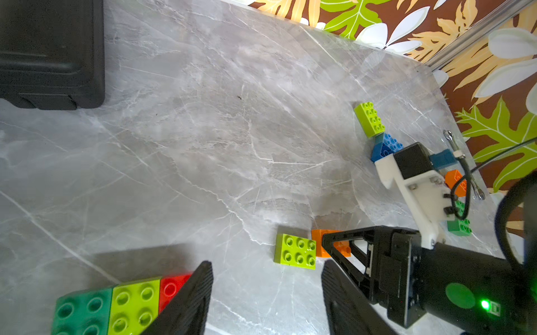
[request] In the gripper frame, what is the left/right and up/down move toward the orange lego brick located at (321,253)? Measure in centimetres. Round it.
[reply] To center the orange lego brick located at (321,253) on the tool axis, the gripper moves 7 cm to the right and 11 cm down.
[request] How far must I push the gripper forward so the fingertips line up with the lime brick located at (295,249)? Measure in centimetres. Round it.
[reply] The along-axis distance from the fingertips to the lime brick located at (295,249) works out to 10 cm.
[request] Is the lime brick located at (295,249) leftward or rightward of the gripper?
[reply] Relative to my fingers, the lime brick located at (295,249) is on my right.
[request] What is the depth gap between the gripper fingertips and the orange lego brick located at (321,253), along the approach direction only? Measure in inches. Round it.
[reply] Along the gripper's pointing direction, the orange lego brick located at (321,253) lies ahead of the fingertips by 4 in.
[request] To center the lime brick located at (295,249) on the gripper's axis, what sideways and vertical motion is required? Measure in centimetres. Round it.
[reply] To center the lime brick located at (295,249) on the tool axis, the gripper moves 3 cm to the right and 10 cm down.
